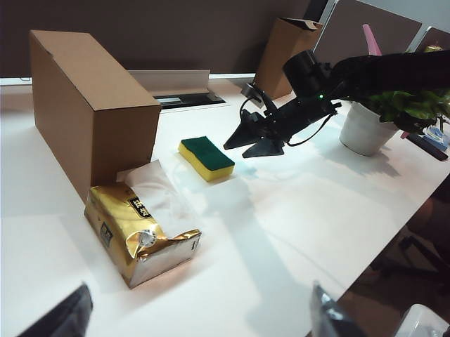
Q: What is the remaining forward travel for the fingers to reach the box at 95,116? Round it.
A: Still 0.29 m.
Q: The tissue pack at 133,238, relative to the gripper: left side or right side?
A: Confirmed: left.
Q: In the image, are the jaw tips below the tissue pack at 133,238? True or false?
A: True.
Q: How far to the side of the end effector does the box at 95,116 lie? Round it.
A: My estimate is 0.15 m to the left.
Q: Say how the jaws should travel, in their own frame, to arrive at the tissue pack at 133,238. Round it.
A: You'd move 0.11 m to the left, 0.18 m down and 0.23 m forward.
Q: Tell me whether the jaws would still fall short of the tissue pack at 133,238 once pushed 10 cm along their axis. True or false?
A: True
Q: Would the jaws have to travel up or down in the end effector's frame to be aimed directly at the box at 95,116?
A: In the end effector's frame, pointing straight at the box at 95,116 requires the gripper to move down.
